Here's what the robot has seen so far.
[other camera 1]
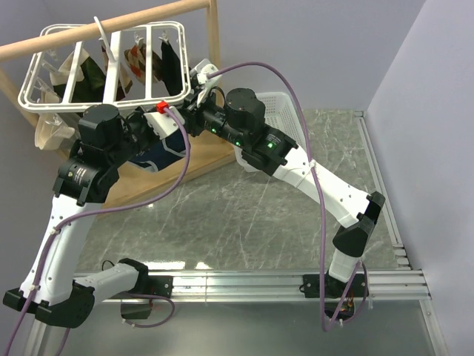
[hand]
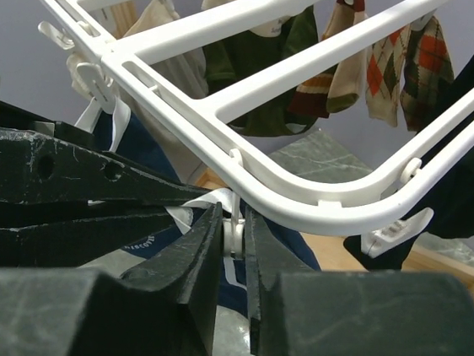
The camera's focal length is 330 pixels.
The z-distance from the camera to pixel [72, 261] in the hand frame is 12.1 centimetres.
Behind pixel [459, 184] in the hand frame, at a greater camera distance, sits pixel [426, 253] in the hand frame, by 27.6 centimetres.
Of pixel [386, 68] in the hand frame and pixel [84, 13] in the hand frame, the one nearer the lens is pixel [84, 13] in the hand frame.
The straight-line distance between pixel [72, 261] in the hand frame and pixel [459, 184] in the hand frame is 30.3 centimetres.
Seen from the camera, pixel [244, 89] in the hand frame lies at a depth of 17.2 centimetres.
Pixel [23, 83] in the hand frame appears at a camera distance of 48.0 centimetres.
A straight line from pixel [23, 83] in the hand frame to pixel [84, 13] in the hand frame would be 35.7 centimetres long.
